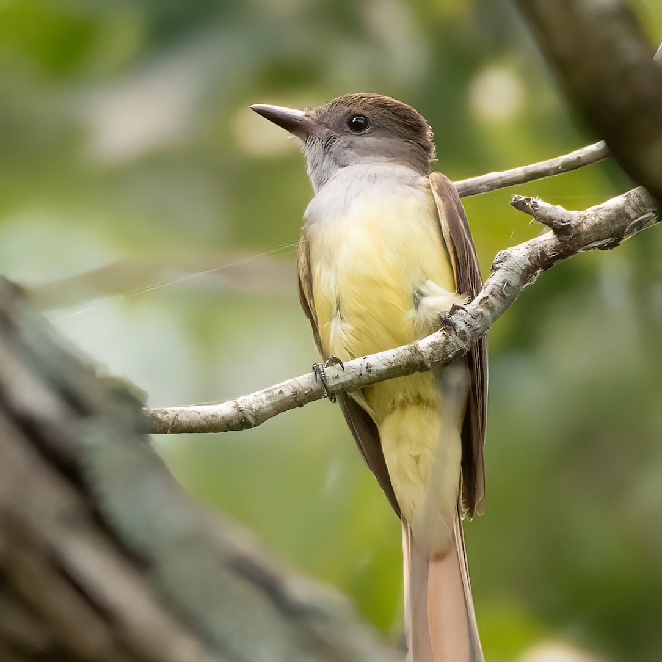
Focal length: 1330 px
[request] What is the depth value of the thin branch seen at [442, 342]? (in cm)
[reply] Roughly 36.5 cm.
